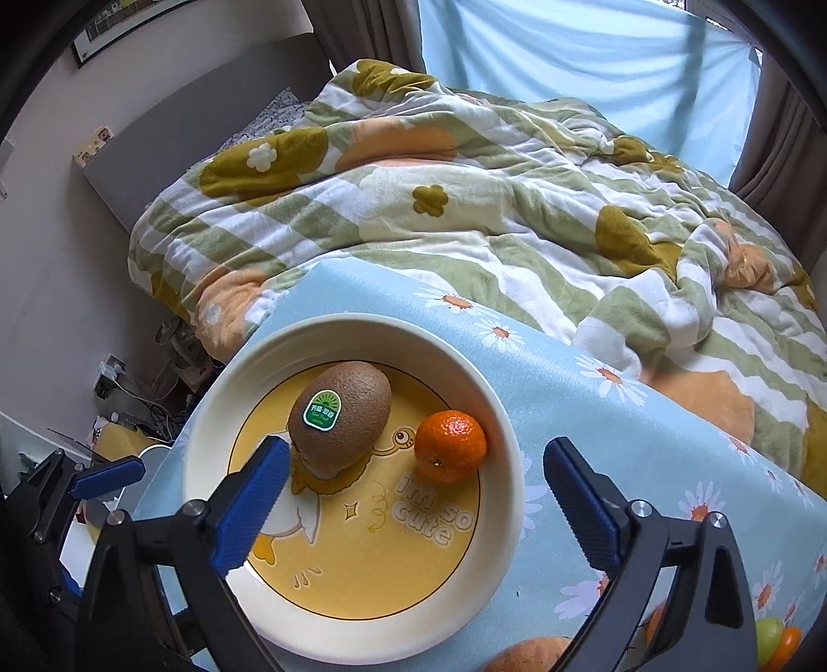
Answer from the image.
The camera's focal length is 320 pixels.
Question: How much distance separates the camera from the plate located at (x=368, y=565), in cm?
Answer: 14.3 cm.

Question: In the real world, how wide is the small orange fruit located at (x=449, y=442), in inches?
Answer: 1.4 in.

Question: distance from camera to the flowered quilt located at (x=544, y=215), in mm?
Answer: 471 mm.

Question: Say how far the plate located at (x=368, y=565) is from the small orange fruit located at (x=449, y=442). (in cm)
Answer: 8.5 cm.

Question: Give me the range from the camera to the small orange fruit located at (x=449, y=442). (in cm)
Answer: 14.2 cm.

